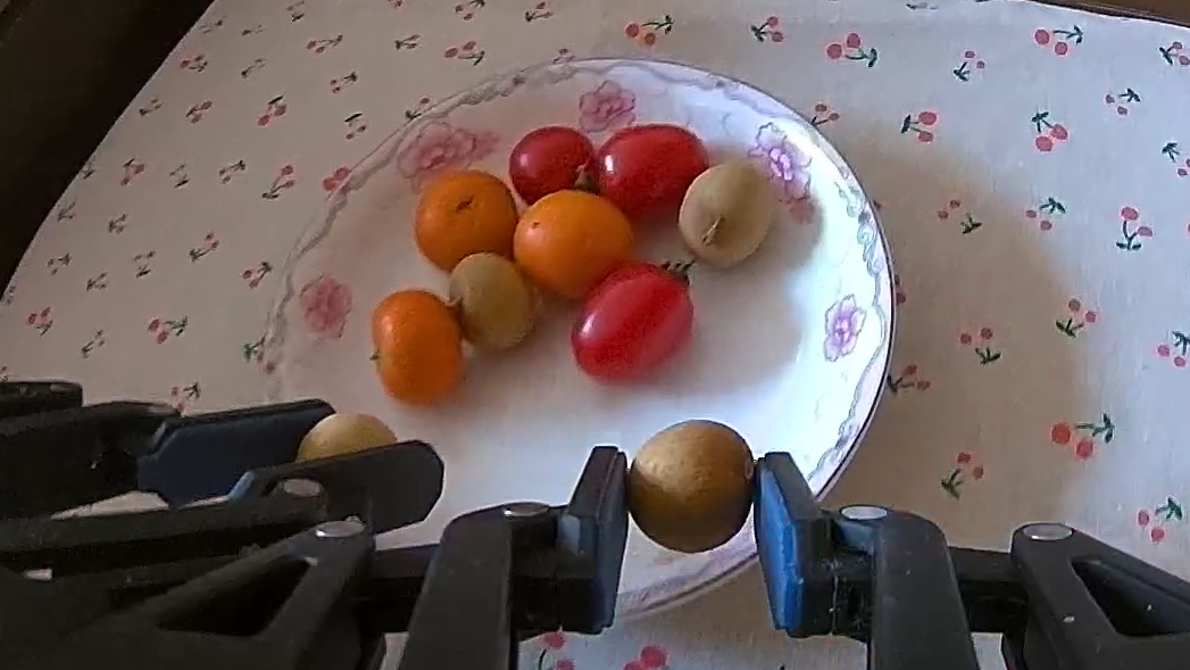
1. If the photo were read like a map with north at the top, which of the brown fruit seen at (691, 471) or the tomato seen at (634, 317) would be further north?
the tomato
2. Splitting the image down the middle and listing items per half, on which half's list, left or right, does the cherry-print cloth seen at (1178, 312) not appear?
left
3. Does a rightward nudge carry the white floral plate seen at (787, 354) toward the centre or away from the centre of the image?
away from the centre
